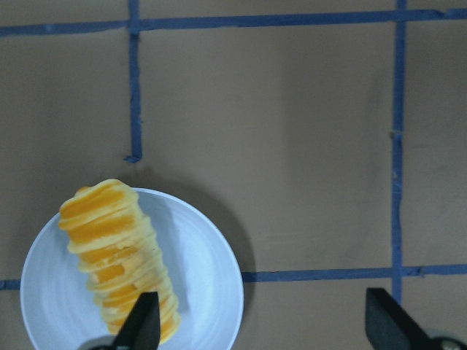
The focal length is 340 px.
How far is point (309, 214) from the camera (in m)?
0.317
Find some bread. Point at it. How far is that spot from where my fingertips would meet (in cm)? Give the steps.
Where the fingertips would meet: at (260, 299), depth ~ 16.0 cm
Bread: at (120, 258), depth ~ 26.7 cm
Ahead = object depth - fingertip depth = 26.7 - 16.0 = 10.7 cm
Right of the fingertips ~ -10.3 cm
Down from the fingertips ~ 0.8 cm
Distance = sqrt(ahead**2 + right**2 + down**2) = sqrt(10.7**2 + (-10.3)**2 + 0.8**2) = 14.9 cm
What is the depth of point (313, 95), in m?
0.310
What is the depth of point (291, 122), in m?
0.312
